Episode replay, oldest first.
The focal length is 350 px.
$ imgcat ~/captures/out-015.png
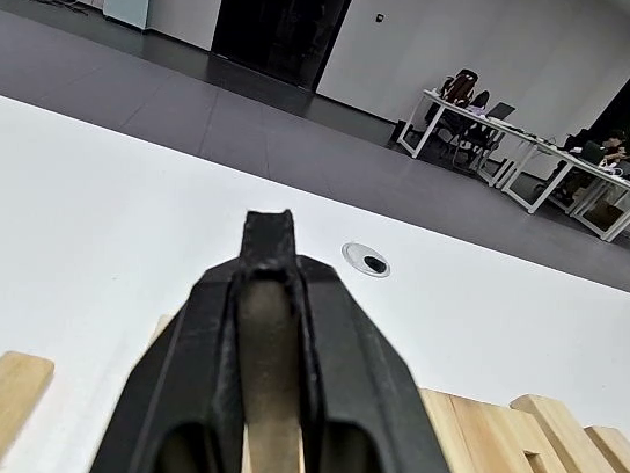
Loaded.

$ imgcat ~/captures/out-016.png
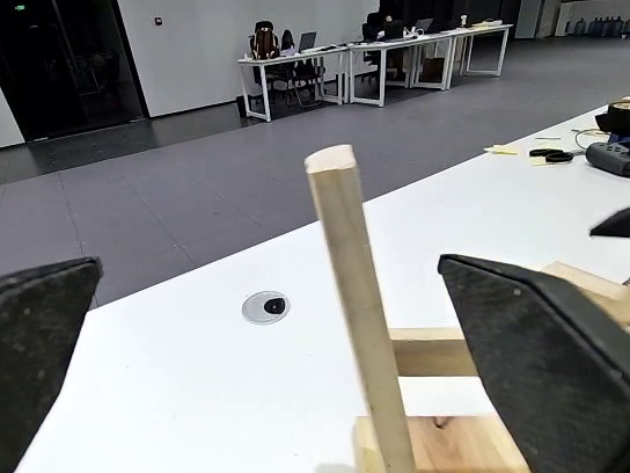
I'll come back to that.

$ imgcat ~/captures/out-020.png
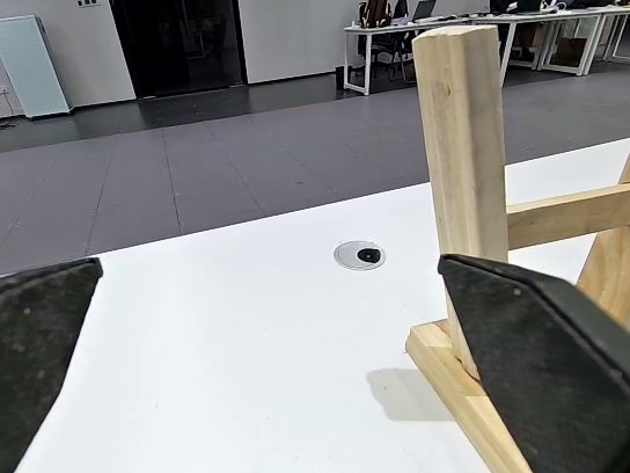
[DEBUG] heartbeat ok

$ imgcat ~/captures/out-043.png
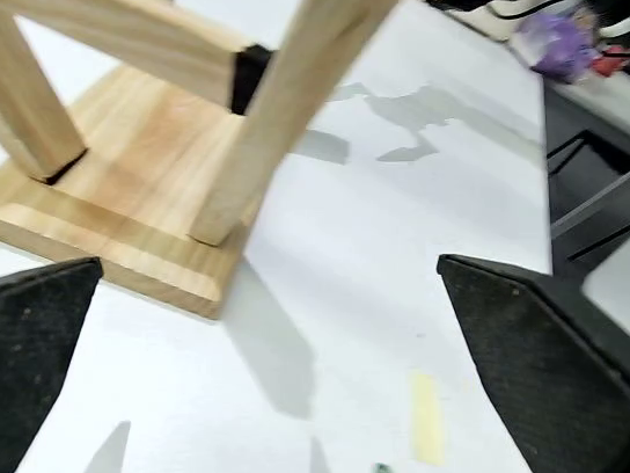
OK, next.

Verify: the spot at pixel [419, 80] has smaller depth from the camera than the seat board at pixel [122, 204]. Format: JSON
{"answer": false}
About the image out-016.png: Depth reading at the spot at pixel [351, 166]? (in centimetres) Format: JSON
{"answer_cm": 10.5}
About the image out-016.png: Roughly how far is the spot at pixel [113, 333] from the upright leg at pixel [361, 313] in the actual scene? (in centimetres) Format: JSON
{"answer_cm": 39.1}
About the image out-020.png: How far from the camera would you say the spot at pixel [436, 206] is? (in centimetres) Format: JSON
{"answer_cm": 21.0}
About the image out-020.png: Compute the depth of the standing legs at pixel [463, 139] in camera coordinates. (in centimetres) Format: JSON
{"answer_cm": 17.4}
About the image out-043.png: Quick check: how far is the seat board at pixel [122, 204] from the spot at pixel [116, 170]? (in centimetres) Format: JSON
{"answer_cm": 2.9}
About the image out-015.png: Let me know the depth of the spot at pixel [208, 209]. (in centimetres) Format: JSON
{"answer_cm": 36.6}
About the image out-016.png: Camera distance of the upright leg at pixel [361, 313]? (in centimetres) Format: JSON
{"answer_cm": 12.4}
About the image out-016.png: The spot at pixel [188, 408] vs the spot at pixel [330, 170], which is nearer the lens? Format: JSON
{"answer": "spot at pixel [330, 170]"}
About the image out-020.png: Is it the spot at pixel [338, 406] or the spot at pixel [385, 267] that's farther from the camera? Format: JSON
{"answer": "spot at pixel [385, 267]"}
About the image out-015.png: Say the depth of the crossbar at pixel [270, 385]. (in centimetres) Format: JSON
{"answer_cm": 7.1}
